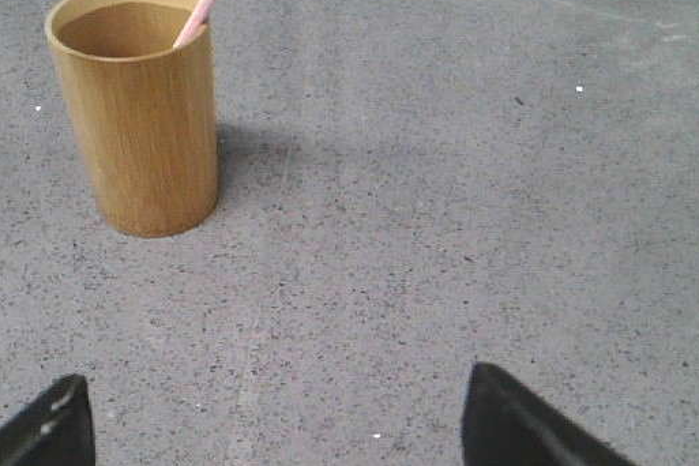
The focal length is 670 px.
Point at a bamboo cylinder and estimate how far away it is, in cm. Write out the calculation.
Location: (139, 96)
Edge pixels: (73, 126), (212, 87)
Size in pixels = √((212 - 73)² + (126 - 87)²) = 144 px
Actual size ≈ 7.8 cm
Distance from the camera = focal length · actual size / size in pixels = 670 · 7.8 / 144 = 36.3 cm
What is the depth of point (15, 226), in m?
0.419
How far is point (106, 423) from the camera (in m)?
0.335
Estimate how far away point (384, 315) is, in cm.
38.2
